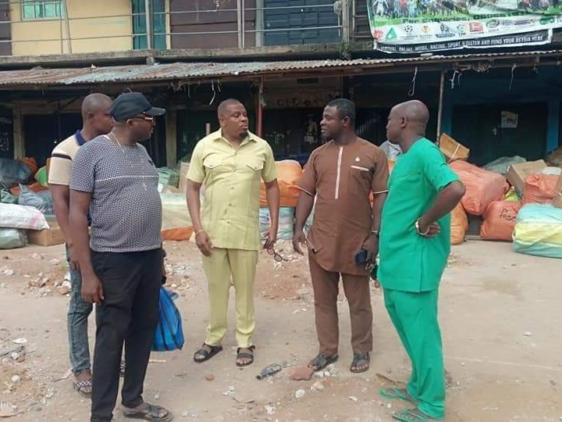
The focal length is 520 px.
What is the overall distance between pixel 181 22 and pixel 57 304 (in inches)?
367

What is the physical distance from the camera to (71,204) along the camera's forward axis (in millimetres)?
2392

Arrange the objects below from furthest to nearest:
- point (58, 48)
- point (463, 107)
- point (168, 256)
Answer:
point (58, 48)
point (463, 107)
point (168, 256)

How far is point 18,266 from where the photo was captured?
237 inches

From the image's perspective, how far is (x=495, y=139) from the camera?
1068 cm

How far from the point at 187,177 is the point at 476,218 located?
5428mm

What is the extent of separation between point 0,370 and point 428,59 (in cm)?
677

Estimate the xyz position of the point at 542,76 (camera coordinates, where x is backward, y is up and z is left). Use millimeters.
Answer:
(-9830, 2471, -4812)

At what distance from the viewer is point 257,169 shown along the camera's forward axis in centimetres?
342

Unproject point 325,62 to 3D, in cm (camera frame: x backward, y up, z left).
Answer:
(-888, 251, -74)

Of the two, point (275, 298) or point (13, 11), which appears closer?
point (275, 298)

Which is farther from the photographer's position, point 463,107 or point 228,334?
point 463,107

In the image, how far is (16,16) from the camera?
42.7ft

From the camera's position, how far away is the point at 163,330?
293 cm

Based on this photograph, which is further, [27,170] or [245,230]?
[27,170]

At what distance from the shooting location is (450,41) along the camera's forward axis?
9.83 m

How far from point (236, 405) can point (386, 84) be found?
886 cm

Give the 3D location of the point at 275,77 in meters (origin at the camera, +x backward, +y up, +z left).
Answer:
(-8.79, 2.24, 0.09)

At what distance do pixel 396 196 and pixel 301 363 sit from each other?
1.40m

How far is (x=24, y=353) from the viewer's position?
3584 millimetres

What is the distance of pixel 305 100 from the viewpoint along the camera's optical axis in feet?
37.0

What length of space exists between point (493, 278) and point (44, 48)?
12.0 m

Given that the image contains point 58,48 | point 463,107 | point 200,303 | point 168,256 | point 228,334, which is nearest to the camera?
point 228,334
